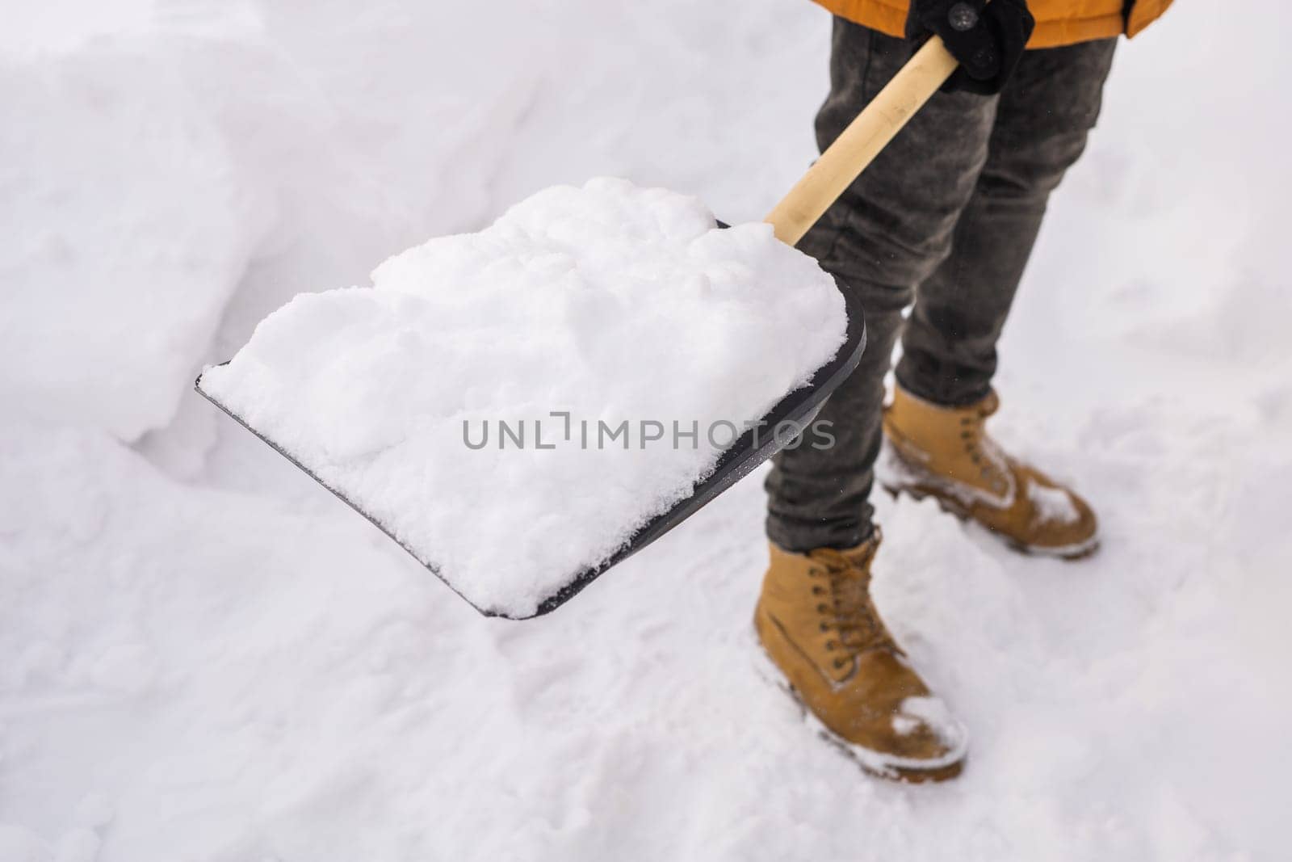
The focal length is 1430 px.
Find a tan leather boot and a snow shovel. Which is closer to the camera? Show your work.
Tan leather boot: pixel (854, 666), depth ≈ 152.0 cm
Snow shovel: pixel (800, 398), depth ≈ 112.9 cm
Compare the depths: 112.9 < 152.0
Closer: snow shovel
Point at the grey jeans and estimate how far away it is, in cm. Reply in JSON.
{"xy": [929, 251], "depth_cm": 136.2}
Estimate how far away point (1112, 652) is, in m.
1.618
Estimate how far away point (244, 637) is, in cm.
156.2
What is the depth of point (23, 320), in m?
1.654
